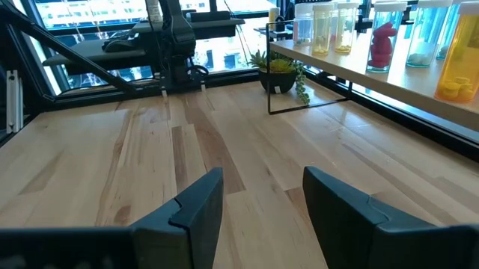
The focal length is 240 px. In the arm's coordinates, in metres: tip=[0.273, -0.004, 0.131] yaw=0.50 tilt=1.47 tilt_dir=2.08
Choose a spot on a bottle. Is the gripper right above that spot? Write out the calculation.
Bottle: at (458, 84)
Where the gripper would land: below the image
Offset right in the image ≈ 0.139 m
Offset up in the image ≈ 0.075 m
Image right, in the arm's axes = (cos(yaw), sin(yaw)) = (cos(0.50), sin(0.50)) = (0.878, 0.479)
Image up, in the arm's axes = (-sin(yaw), cos(yaw)) = (-0.479, 0.878)
Move = offset right × image right + offset up × image up = 0.139 × (0.878, 0.479) + 0.075 × (-0.479, 0.878) = (0.086, 0.132) m
Goal = tip + move = (0.273, -0.004) + (0.086, 0.132) = (0.359, 0.128) m
Distance to move = √(0.086² + 0.132²) = 0.158 m
Lined up (within 0.02 m)? 0.158 ≥ 0.02, so no
